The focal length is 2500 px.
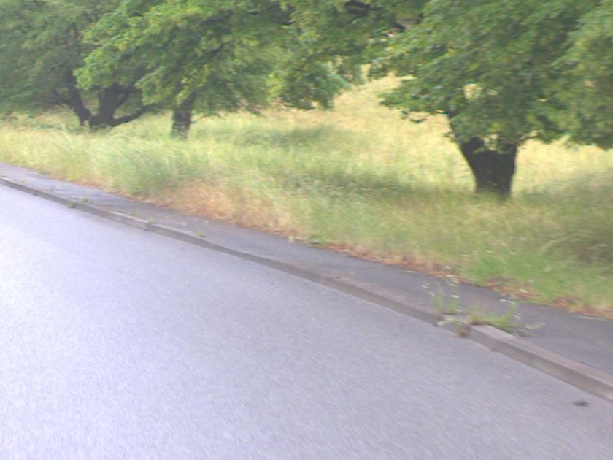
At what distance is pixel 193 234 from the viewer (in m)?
31.4

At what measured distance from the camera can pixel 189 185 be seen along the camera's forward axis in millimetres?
40013

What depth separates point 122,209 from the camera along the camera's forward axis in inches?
1436

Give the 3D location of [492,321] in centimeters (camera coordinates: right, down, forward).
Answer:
(136, 67, 1830)

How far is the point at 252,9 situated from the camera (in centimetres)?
4240

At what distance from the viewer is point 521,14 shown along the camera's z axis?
2448cm

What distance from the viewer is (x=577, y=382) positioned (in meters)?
15.4

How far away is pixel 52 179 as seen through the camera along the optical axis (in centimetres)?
4572

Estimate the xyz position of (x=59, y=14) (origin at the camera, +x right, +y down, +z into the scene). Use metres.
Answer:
(-6.62, -5.74, 66.99)

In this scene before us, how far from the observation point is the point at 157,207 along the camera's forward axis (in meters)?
35.2

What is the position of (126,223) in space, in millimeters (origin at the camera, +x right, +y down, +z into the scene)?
(-2443, -82, 33981)

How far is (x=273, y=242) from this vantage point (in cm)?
2970
